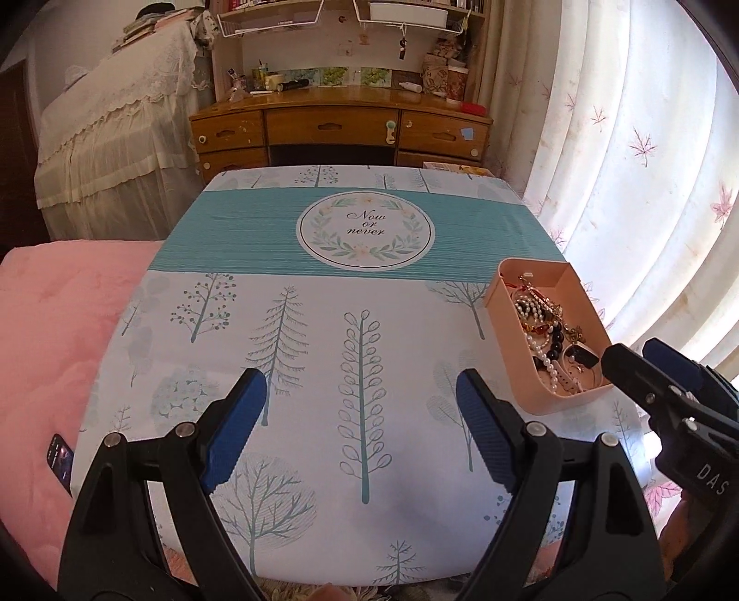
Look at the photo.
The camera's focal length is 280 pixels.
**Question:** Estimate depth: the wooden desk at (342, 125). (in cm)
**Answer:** 89.9

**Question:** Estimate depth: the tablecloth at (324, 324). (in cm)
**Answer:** 29.2

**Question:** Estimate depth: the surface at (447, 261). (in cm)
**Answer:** 36.5

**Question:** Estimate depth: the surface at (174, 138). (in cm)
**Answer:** 89.8

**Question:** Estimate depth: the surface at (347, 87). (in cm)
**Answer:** 112.9

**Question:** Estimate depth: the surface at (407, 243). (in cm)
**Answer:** 38.7

